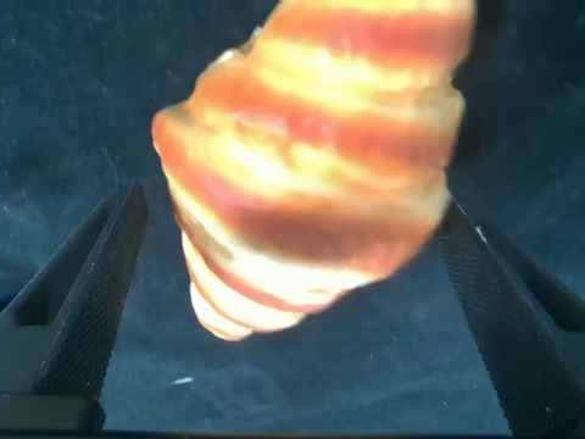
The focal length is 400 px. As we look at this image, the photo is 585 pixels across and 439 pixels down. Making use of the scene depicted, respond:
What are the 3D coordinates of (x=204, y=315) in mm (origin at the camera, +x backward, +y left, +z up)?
(-141, 32, -35)

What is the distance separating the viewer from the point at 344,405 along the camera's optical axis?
225mm

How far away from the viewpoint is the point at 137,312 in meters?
0.187

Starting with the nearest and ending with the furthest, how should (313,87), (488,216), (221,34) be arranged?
1. (313,87)
2. (221,34)
3. (488,216)

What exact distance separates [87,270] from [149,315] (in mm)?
108

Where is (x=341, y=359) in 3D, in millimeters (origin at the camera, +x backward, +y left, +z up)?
(-196, -24, -68)

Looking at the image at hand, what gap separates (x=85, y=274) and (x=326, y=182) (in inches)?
2.28

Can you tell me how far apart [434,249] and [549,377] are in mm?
73

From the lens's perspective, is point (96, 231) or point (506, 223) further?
point (506, 223)

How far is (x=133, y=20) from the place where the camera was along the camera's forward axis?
0.349 feet

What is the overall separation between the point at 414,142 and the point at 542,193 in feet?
0.220

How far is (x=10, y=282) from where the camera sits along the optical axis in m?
0.181

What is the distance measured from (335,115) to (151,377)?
20.2cm

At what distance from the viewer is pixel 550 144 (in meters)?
0.123

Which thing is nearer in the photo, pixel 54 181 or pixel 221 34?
pixel 221 34

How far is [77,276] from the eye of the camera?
87 mm

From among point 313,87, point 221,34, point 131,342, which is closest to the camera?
point 313,87

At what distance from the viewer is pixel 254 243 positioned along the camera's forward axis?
0.314 feet

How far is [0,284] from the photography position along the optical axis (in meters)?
0.182

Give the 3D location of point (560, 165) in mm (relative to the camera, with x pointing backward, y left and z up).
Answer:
(-126, -81, 16)

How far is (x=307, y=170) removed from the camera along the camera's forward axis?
0.288 ft

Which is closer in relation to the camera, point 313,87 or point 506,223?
point 313,87

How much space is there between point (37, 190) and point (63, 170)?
17 millimetres
